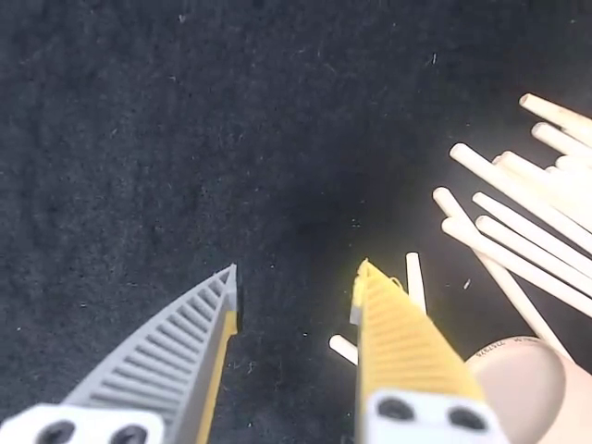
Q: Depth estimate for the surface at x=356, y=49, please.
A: It's roughly 5.2in from the lens.
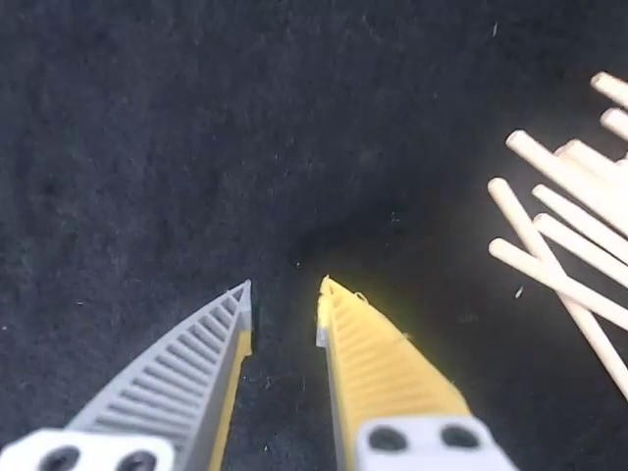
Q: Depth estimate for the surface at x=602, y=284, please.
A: It's roughly 5.6in from the lens.
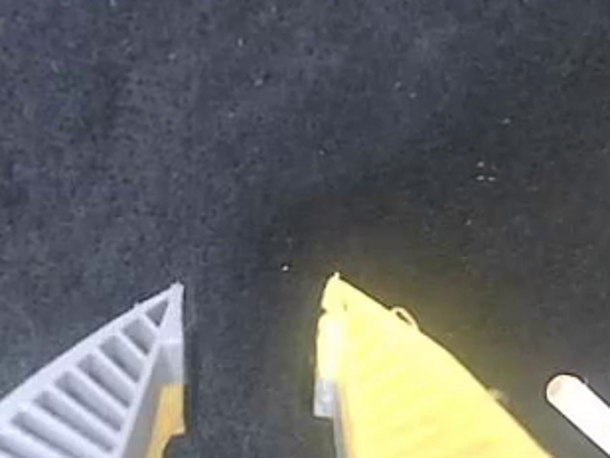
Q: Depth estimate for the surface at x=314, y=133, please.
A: It's roughly 5.1in from the lens.
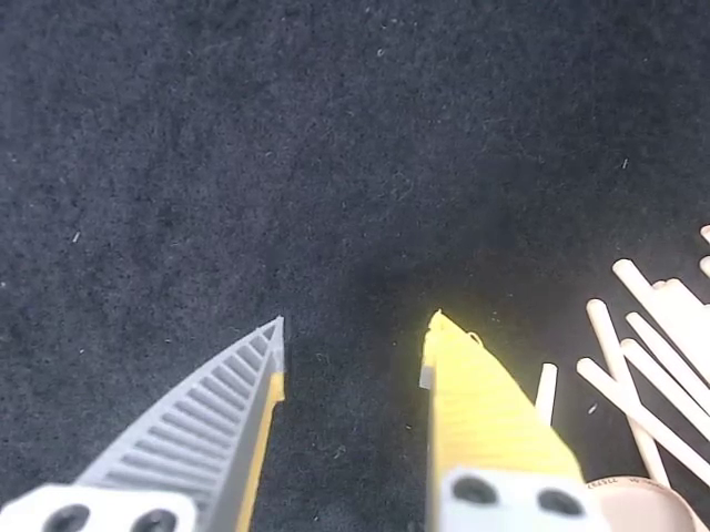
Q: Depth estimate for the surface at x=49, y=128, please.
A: It's roughly 5.5in from the lens.
